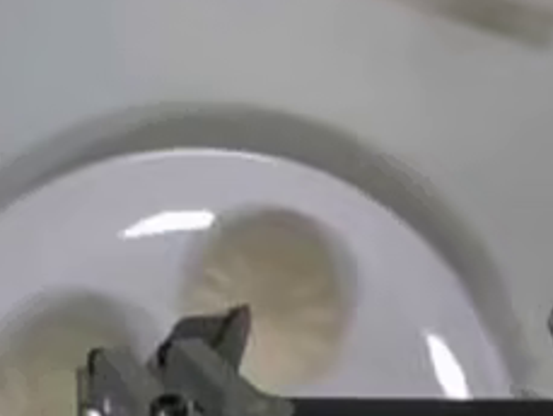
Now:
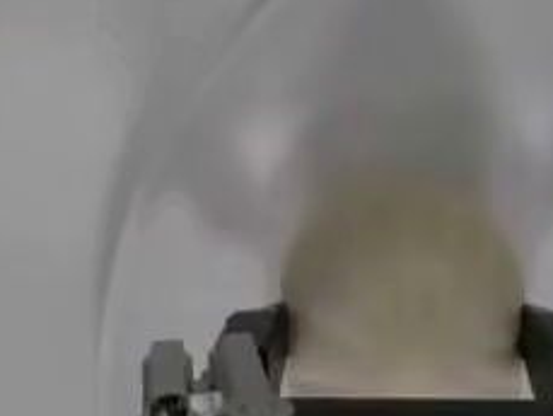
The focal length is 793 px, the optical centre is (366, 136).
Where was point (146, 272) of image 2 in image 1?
out of view
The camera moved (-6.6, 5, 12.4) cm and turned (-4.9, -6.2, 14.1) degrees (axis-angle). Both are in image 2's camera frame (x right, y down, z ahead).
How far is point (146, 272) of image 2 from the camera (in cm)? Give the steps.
Match in image 1: out of view, so can't triangulate
Depth ≈ 24.5 cm
